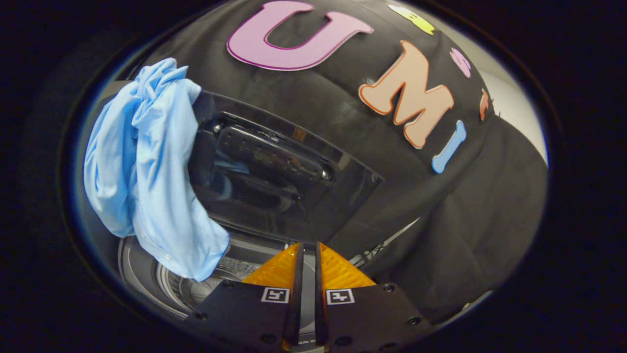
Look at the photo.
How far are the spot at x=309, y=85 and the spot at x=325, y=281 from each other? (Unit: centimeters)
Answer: 37.8 centimeters
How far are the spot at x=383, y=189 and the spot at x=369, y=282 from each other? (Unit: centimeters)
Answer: 50.2 centimeters
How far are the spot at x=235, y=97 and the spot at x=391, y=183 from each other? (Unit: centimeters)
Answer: 55.4 centimeters
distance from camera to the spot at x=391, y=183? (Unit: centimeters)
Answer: 52.4 centimeters
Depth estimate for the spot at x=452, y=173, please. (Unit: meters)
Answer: 0.597 meters
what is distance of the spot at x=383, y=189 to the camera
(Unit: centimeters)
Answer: 53.6 centimeters
